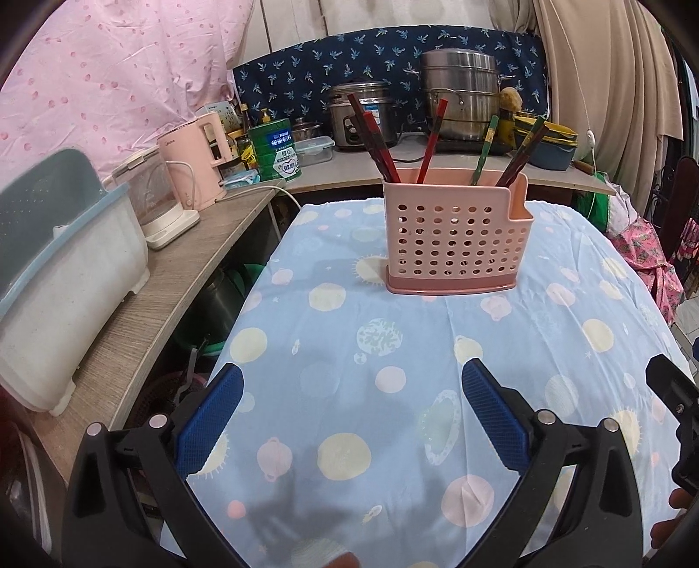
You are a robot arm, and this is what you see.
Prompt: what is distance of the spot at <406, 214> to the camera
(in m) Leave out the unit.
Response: 0.273

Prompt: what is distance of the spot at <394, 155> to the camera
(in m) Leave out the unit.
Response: 0.793

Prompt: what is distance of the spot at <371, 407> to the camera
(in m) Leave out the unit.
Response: 0.233

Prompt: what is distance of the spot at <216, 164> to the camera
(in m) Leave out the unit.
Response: 0.598

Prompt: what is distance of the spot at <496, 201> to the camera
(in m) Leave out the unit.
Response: 0.244

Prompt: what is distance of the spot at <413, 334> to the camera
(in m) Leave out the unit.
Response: 0.291

